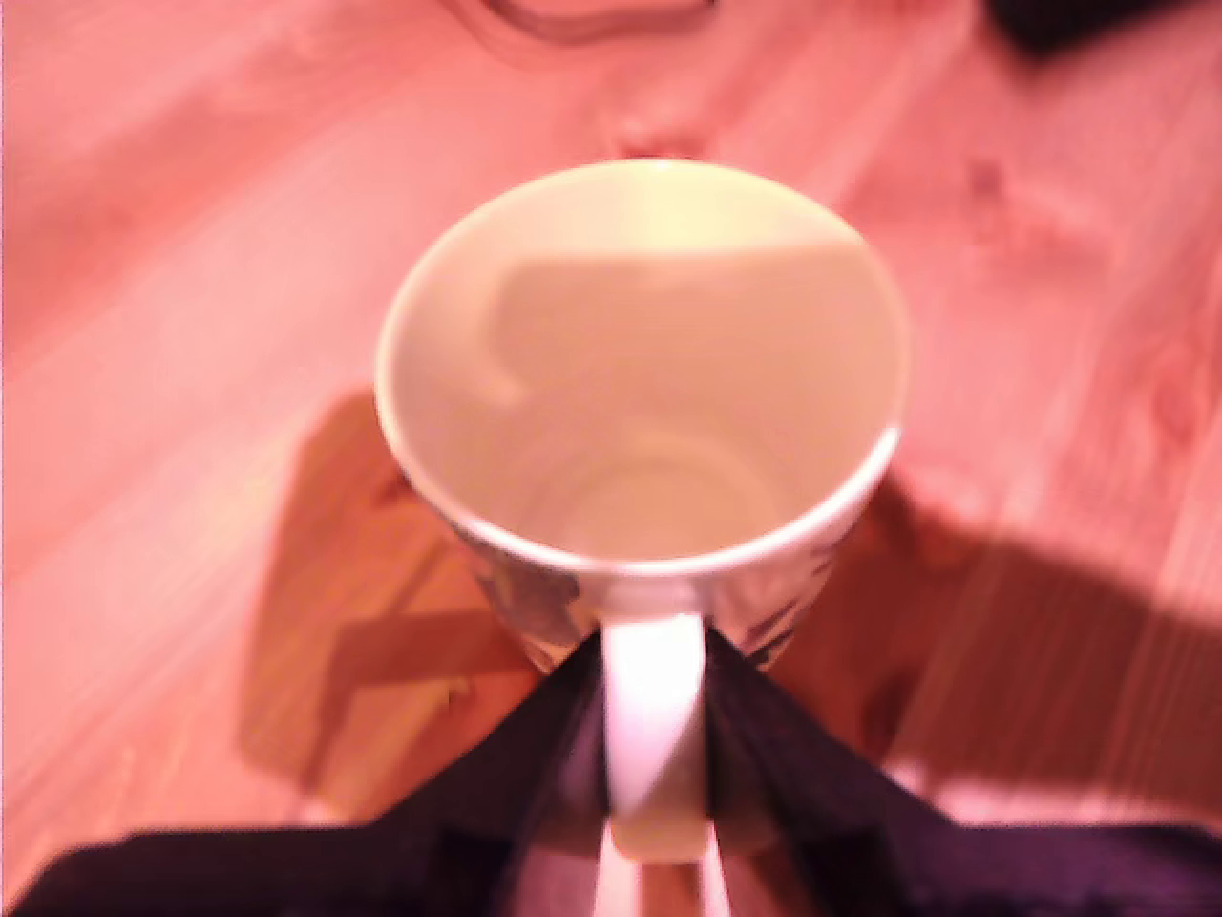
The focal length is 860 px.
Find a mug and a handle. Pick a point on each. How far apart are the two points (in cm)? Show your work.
Mug: at (642, 362), depth ~ 18.6 cm
Handle: at (652, 619), depth ~ 12.1 cm
Difference in the image plane ~ 4.5 cm
Depth difference = 18.6 - 12.1 = 6.5 cm
Straight-line distance = sqrt(difference in the image plane**2 + depth difference**2) = sqrt(4.5**2 + 6.5**2) = 7.9 cm
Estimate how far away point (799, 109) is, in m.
0.321
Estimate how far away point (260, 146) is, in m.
0.268
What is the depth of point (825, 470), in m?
0.161
